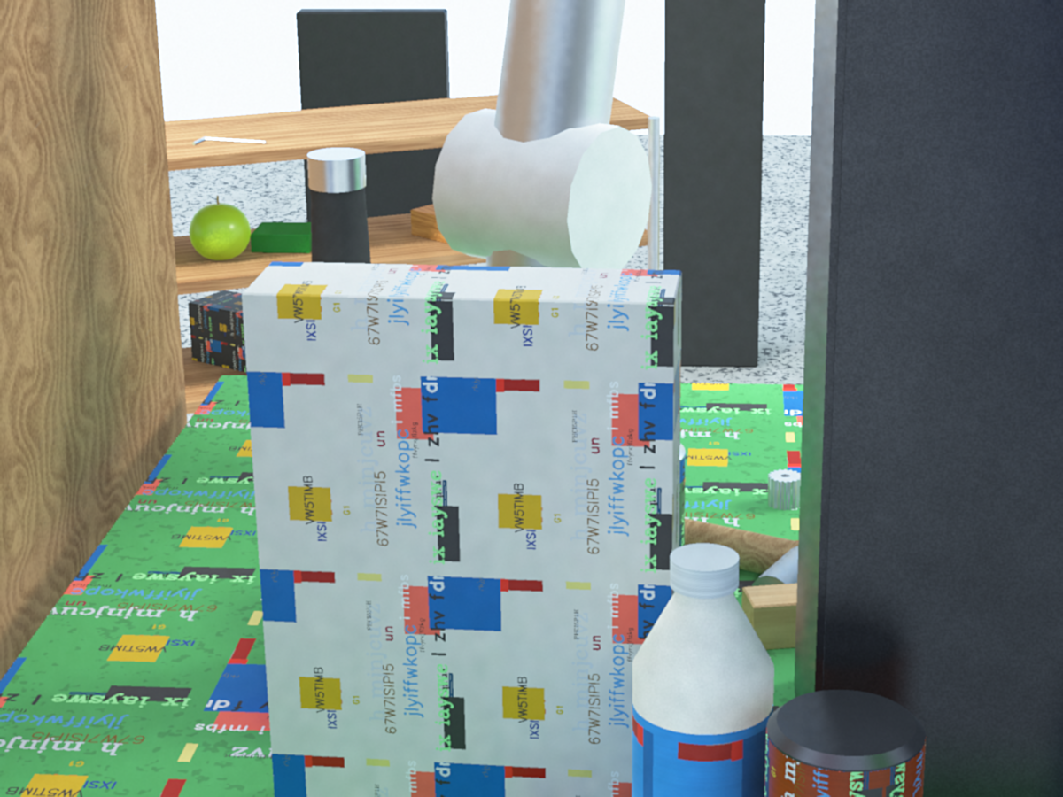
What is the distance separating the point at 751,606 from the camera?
1191mm

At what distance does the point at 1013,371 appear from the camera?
853mm

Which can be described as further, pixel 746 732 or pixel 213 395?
pixel 213 395

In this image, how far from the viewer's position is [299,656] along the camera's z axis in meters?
0.981

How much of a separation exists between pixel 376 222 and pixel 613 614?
5.248 feet

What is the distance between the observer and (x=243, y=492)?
1439mm

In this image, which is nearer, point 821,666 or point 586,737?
point 821,666

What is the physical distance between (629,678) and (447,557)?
0.336ft

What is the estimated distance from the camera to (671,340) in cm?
90.4

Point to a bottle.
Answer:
[702, 687]

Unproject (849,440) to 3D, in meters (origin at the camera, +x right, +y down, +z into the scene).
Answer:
(0.134, 0.018, 0.870)

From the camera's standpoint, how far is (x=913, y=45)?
2.666 feet

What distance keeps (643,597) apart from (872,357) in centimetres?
16.7

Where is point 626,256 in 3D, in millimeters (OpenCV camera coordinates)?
(66, -98, 1420)

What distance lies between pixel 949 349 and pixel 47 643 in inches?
24.05

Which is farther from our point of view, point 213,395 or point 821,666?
point 213,395

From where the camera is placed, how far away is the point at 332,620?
0.972 m

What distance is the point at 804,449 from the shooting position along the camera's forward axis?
1065 mm
